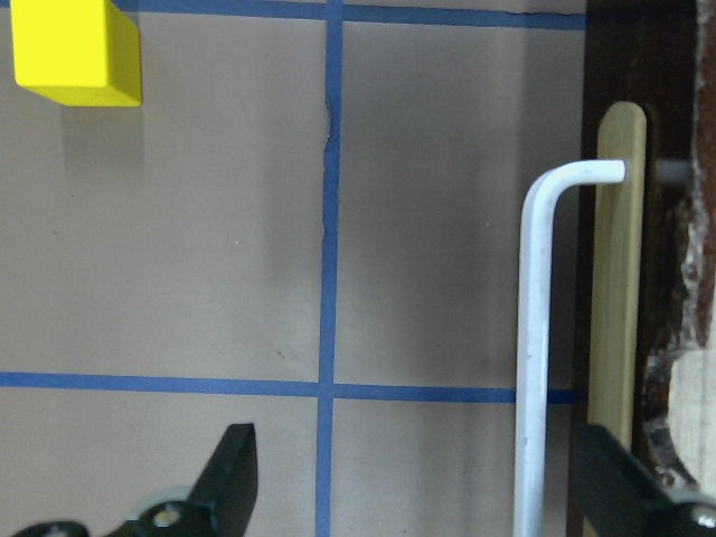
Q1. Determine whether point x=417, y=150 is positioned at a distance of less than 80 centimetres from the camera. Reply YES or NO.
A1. YES

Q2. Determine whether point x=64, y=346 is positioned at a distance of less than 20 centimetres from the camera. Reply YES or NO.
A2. NO

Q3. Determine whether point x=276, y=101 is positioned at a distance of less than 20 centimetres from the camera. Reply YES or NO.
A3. NO

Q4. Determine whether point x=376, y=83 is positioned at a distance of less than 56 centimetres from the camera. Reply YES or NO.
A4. YES

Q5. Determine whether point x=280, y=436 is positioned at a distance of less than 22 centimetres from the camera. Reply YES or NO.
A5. NO

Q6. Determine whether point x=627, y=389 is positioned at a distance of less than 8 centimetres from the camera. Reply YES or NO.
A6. NO

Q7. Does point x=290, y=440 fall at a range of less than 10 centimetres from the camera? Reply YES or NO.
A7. NO

